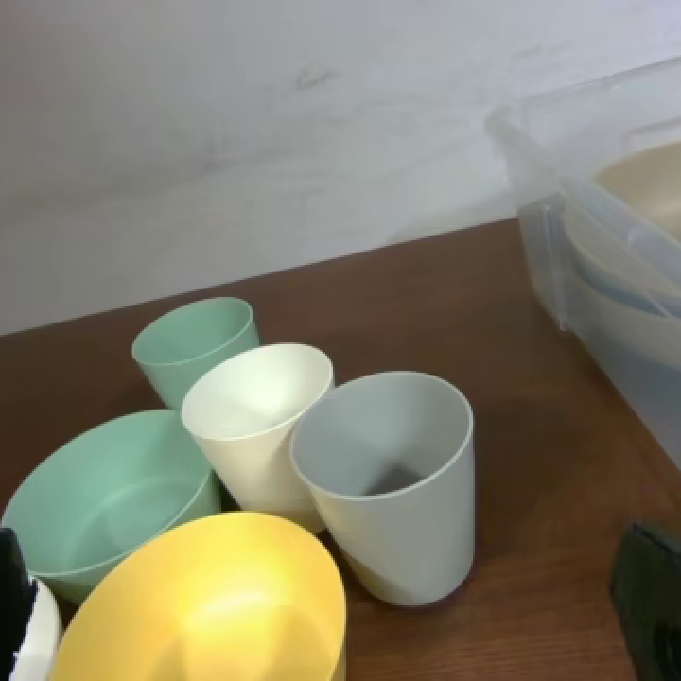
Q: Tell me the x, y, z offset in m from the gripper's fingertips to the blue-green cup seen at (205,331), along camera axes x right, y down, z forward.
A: [-0.081, -0.040, 0.314]
